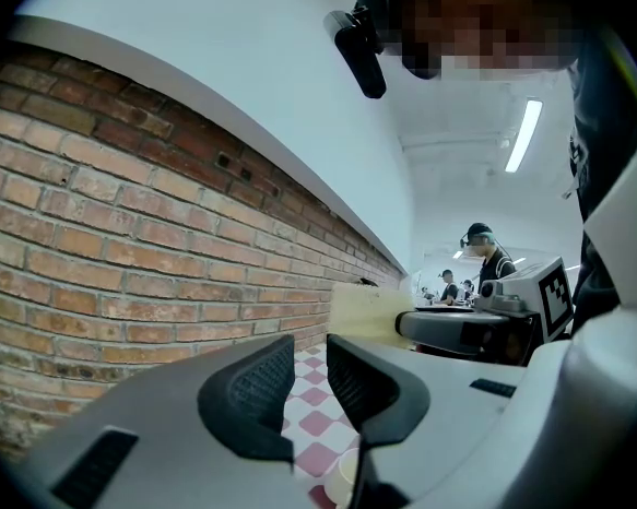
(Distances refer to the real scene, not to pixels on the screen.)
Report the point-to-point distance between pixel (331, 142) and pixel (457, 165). 2779 mm
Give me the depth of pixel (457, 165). 2002 mm
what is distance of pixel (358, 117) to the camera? 737 mm
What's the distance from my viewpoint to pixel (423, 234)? 2915 mm
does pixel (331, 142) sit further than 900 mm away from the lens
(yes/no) no
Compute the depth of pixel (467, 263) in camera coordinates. 3055 mm
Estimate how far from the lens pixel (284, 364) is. 96 mm
